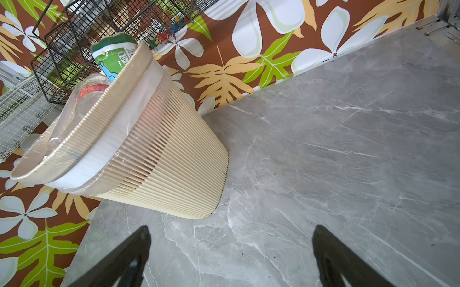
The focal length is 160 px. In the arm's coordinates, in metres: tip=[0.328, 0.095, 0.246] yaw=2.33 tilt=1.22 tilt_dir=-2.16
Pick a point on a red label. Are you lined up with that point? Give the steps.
Red label: pixel (96, 87)
Going straight down, the gripper lands at: (307, 267)
Offset right in the picture ≈ -0.185 m
Offset up in the picture ≈ 0.188 m
Picture right, in the arm's axes = (cos(yaw), sin(yaw)) = (cos(2.33), sin(2.33)) = (-0.688, 0.725)
Picture up, in the arm's axes = (-sin(yaw), cos(yaw)) = (-0.725, -0.688)
Move = offset right × picture right + offset up × picture up = -0.185 × (-0.688, 0.725) + 0.188 × (-0.725, -0.688) = (-0.009, -0.263) m
Target = tip + move = (0.328, 0.095) + (-0.009, -0.263) = (0.319, -0.168) m
Length of the move = √((-0.009)² + (-0.263)²) = 0.263 m
Lined up (within 0.02 m)? 0.263 ≥ 0.02, so no
